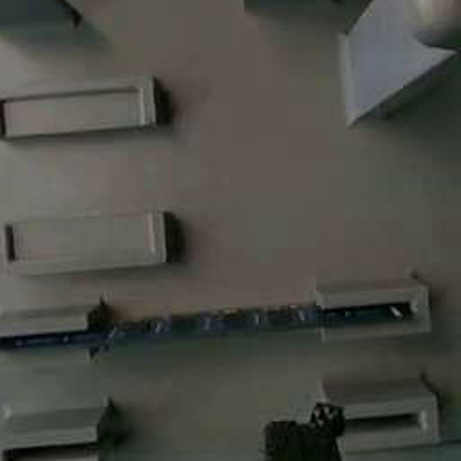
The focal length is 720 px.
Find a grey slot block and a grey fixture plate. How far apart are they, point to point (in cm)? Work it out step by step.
Grey slot block: pixel (87, 105), depth ≈ 24.6 cm
Grey fixture plate: pixel (284, 201), depth ≈ 25.5 cm
Difference in the image plane ≈ 7.6 cm
Depth difference = 25.5 - 24.6 = 0.9 cm
Straight-line distance = √(difference in the image plane² + depth difference²) = √(7.6² + 0.9²) = 7.7 cm
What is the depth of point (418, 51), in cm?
16.1
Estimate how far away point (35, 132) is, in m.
0.246
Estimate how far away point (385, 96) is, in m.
0.203
